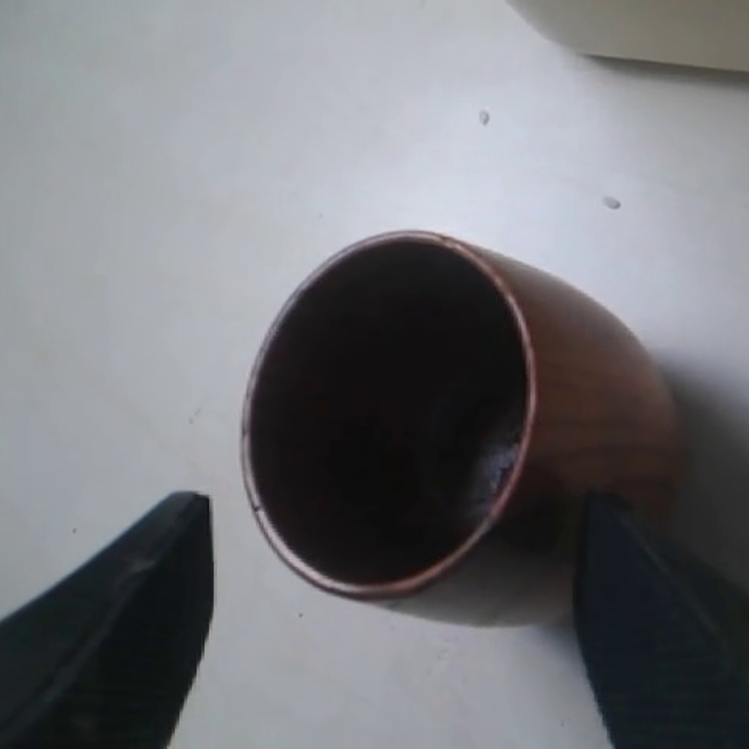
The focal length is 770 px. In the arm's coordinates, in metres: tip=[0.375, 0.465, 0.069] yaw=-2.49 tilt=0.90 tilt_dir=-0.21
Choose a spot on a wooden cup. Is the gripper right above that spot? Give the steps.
Wooden cup: at (443, 397)
Where the gripper would land: (413, 546)
Gap right in the image ≈ -0.034 m, after correcting for the viewing angle (in raw pixels, the point is right of the landing spot)
Gap up in the image ≈ 0.038 m
Image right, in the arm's axes = (cos(yaw), sin(yaw)) = (cos(-2.49), sin(-2.49)) = (-0.795, -0.606)
Image up, in the arm's axes = (-sin(yaw), cos(yaw)) = (0.606, -0.795)
Move = gap right * image right + gap up * image up = -0.034 * (-0.795, -0.606) + 0.038 * (0.606, -0.795) = (0.050, -0.010) m
New position = tip + move = (0.375, 0.465) + (0.050, -0.010) = (0.425, 0.455) m
Distance to move = sqrt(0.050^2 + (-0.010)^2) = 0.051 m
Lined up (within 0.02 m)? 0.051 >= 0.02, so no
